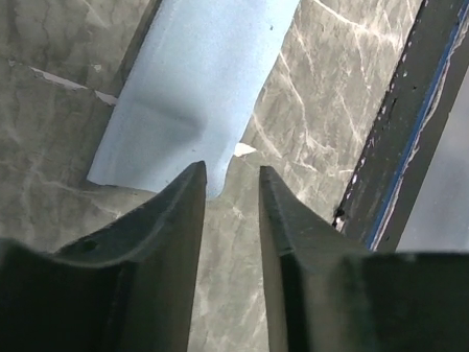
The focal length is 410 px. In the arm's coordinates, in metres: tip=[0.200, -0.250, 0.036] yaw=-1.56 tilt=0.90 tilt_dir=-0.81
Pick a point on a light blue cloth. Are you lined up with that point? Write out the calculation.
Light blue cloth: pixel (202, 68)
Spot straight below the gripper: (186, 151)
Gap right in the picture ≈ 0.008 m
Gap up in the picture ≈ 0.034 m
Picture right, in the arm's axes = (cos(yaw), sin(yaw)) = (cos(-1.56), sin(-1.56)) = (0.011, -1.000)
Picture up, in the arm's axes = (-sin(yaw), cos(yaw)) = (1.000, 0.011)
Move = gap right × picture right + gap up × picture up = 0.008 × (0.011, -1.000) + 0.034 × (1.000, 0.011) = (0.034, -0.008) m
New position = tip + move = (0.200, -0.250) + (0.034, -0.008) = (0.234, -0.258) m
Distance to move = √(0.034² + (-0.008)²) = 0.035 m
Lined up (within 0.02 m)? 0.035 ≥ 0.02, so no
